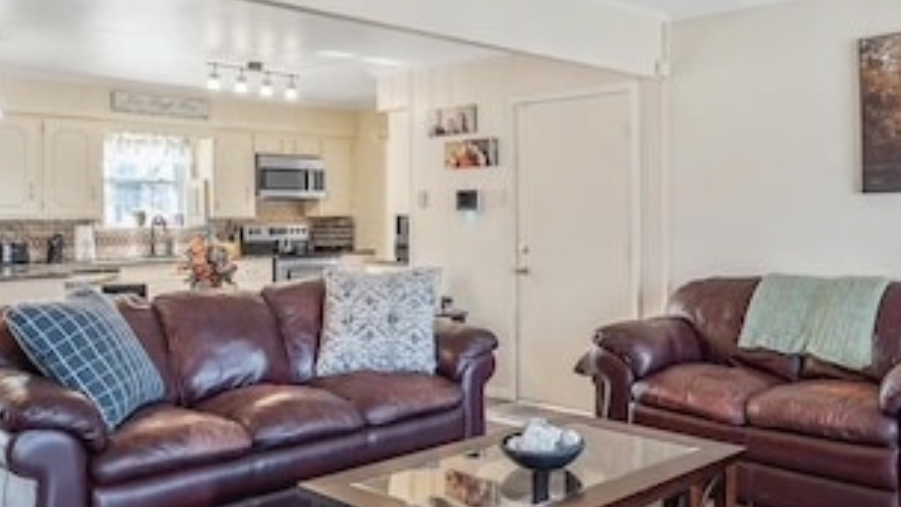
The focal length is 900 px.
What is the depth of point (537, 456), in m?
2.617
